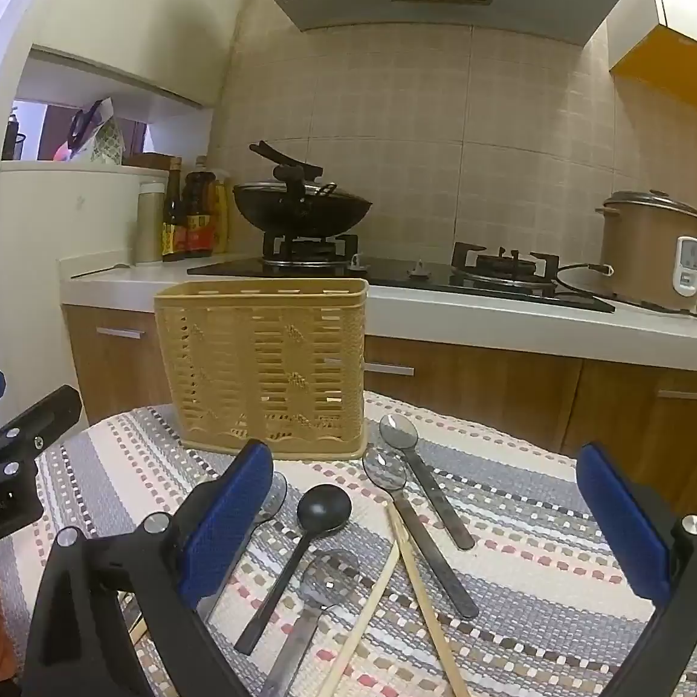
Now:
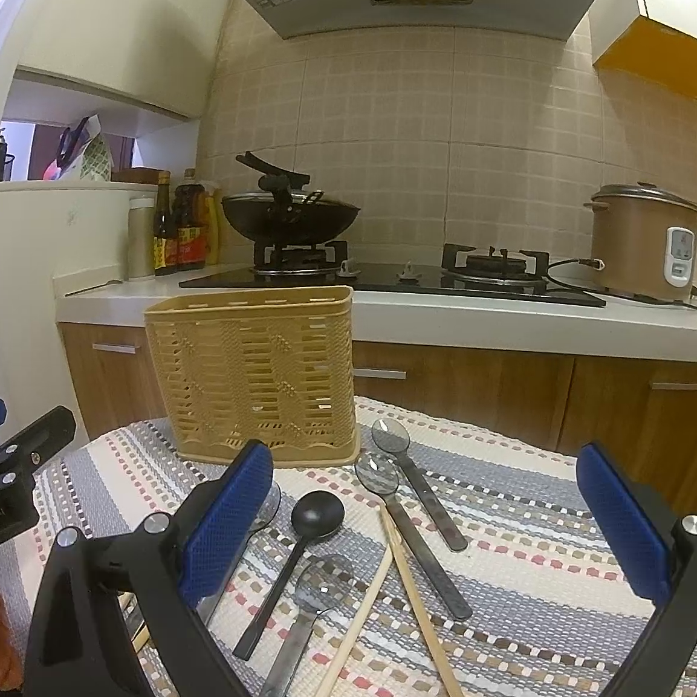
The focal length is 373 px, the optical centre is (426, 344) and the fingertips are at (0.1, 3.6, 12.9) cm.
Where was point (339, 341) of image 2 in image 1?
[352, 334]
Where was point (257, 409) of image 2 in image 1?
[265, 399]
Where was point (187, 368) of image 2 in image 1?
[194, 355]
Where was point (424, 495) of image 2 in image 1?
[431, 492]
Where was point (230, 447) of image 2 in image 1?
[236, 436]
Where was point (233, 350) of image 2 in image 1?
[243, 339]
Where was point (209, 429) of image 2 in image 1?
[214, 418]
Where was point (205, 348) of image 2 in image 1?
[215, 335]
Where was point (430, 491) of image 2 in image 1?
[437, 488]
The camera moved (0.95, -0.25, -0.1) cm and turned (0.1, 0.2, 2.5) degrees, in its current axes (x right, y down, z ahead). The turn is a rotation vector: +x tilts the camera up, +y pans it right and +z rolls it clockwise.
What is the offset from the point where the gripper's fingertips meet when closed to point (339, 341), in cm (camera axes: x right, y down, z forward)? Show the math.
Match in image 1: (352, 334)
Lens distortion: too large to triangulate
Depth ≈ 28.1 cm
Right of the camera = (x - centre x) · depth / focal length = (339 - 426) · 28.1 / 373 = -6.6 cm
Down from the camera = (y - centre y) · depth / focal length = (341 - 344) · 28.1 / 373 = -0.2 cm
From the fingertips = (right, down, depth) - fingertips = (-6.6, -0.2, 28.1) - (0.1, 3.6, 12.9) = (-6.7, -3.8, 15.2) cm
Between the fingers? no
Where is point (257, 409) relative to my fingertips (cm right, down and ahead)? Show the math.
Match in image 1: (265, 399)
Lens distortion: too large to triangulate
Depth ≈ 28.6 cm
Right of the camera ≈ -14.2 cm
Down from the camera ≈ 5.5 cm
From the fingertips = (right, down, depth) - fingertips = (-14.2, 5.5, 28.6) - (0.1, 3.6, 12.9) = (-14.3, 1.9, 15.7) cm
Between the fingers? no
